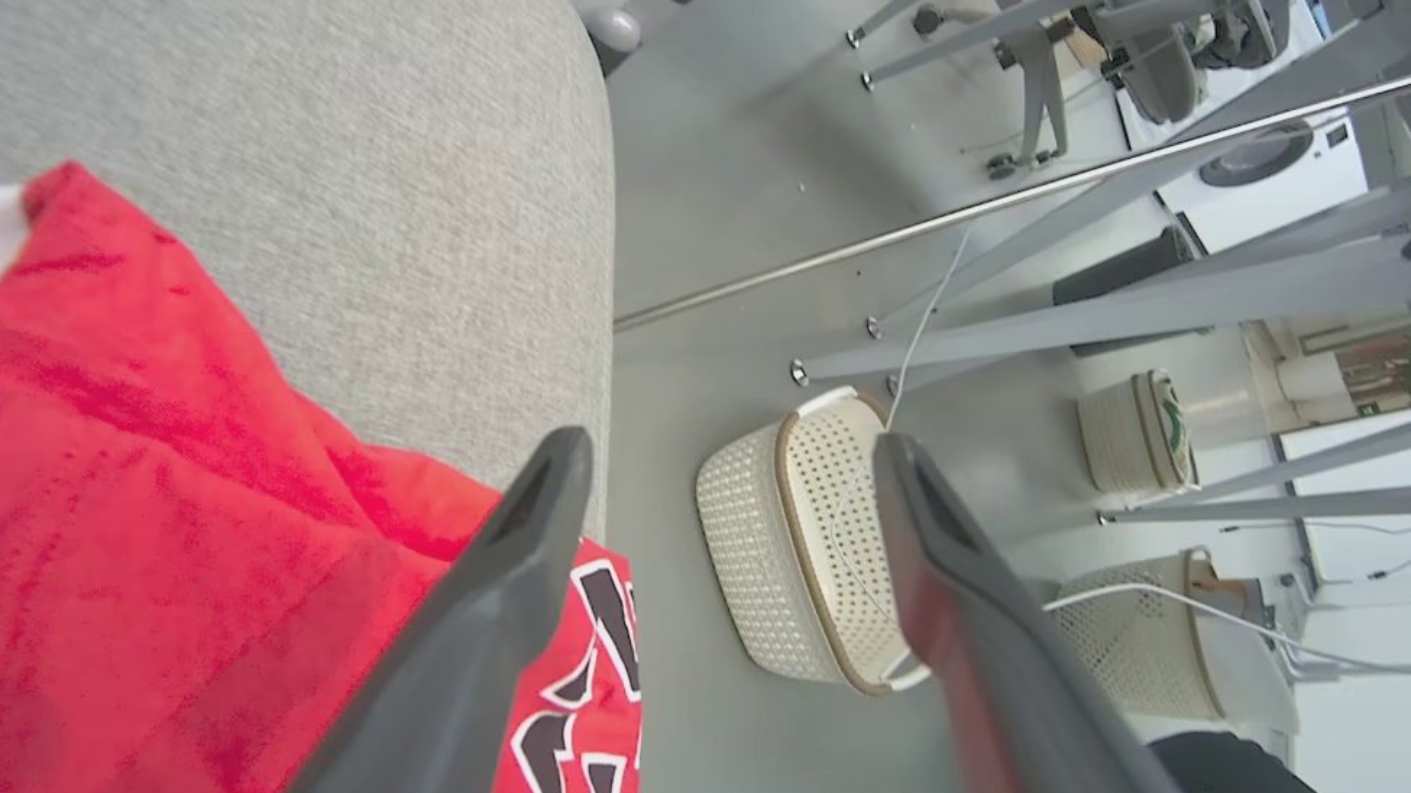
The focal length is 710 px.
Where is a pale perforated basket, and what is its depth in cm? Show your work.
Location: (793, 562)
Opposite edges: (782, 419), (827, 681)
Size in pixels = √((827 − 782)² + (681 − 419)²) = 266 px
Actual size ≈ 29.2 cm
Depth = focal length × actual size ÷ size in pixels = 710 × 29.2 ÷ 266 = 77.9 cm
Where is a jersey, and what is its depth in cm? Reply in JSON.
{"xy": [97, 517], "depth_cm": 12.5}
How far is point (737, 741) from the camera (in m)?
0.813
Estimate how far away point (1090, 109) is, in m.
2.299
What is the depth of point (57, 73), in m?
0.163
